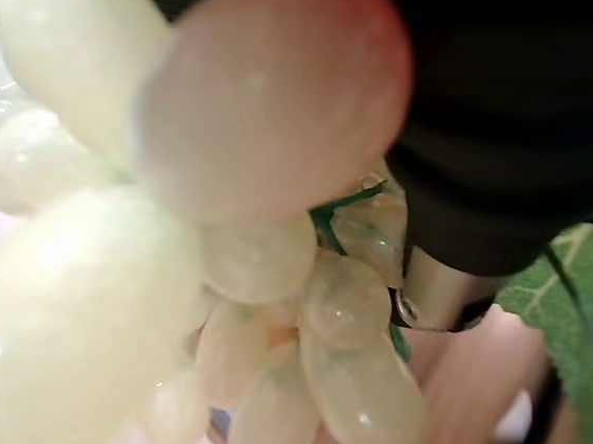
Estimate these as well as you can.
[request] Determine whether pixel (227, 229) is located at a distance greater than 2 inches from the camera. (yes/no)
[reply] Yes
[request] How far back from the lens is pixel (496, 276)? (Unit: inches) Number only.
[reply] 3.2
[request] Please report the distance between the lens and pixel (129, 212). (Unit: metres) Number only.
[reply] 0.073
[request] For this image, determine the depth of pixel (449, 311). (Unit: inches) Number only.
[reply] 3.7
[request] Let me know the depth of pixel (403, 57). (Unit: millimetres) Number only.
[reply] 55
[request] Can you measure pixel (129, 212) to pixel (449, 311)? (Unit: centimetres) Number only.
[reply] 8.8
